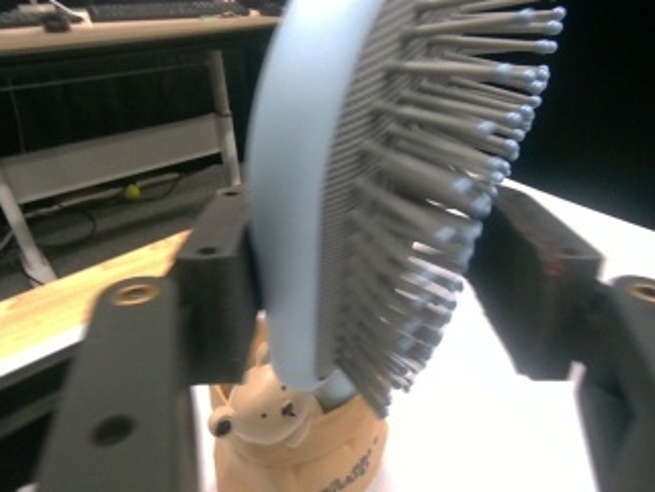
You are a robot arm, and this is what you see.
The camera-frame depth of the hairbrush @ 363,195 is 8.4 cm.
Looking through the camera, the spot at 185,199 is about 195.2 cm away.
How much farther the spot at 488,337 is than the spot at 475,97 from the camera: 21.8 cm.
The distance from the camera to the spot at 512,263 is 9.0 cm.
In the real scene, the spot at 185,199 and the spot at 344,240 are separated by 197.4 cm, point to point.
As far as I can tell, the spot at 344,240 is 8.7 cm from the camera.
